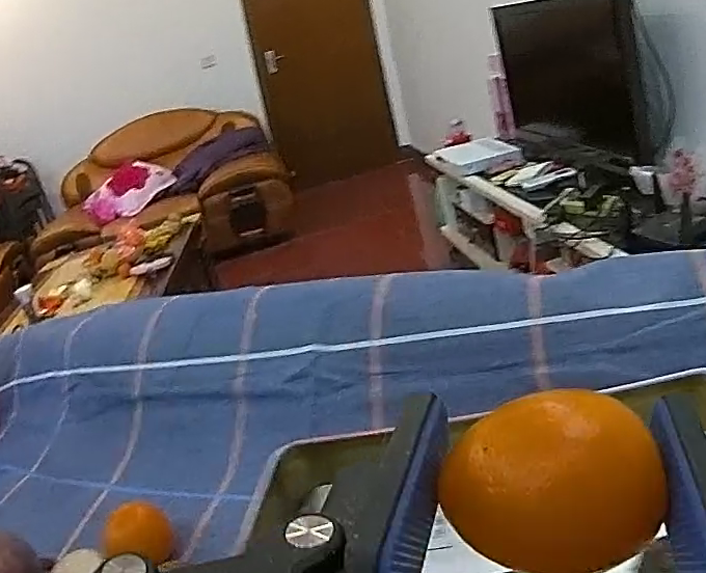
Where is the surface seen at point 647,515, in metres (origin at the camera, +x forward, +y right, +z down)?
(0.088, 0.044, 0.037)

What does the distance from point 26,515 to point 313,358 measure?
228 mm

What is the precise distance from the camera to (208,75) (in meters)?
4.105

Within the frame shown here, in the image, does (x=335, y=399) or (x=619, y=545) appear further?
(x=335, y=399)

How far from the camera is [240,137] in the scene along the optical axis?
11.802 feet

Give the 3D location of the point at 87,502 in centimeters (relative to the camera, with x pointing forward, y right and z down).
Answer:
(36.3, -17.5, 13.3)

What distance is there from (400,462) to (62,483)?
377mm

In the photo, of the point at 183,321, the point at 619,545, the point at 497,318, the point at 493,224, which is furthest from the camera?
the point at 493,224

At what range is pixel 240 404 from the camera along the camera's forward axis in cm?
37.6

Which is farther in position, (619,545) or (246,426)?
(246,426)

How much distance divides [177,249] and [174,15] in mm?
2483

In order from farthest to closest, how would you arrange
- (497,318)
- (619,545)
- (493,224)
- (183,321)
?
(493,224)
(183,321)
(497,318)
(619,545)

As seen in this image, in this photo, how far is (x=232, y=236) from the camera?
3345 mm

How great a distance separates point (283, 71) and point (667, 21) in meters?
3.220

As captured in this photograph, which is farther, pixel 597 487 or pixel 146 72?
pixel 146 72

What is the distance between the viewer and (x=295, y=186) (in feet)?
14.534

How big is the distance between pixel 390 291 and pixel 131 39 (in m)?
4.222

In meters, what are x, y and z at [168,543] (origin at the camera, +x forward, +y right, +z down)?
(0.296, -0.100, 0.127)

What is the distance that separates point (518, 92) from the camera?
6.490 feet

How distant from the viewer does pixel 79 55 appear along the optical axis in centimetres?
389.0

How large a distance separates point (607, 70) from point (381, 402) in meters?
1.367

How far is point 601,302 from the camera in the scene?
0.990 ft

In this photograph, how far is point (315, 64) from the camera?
4.218 meters
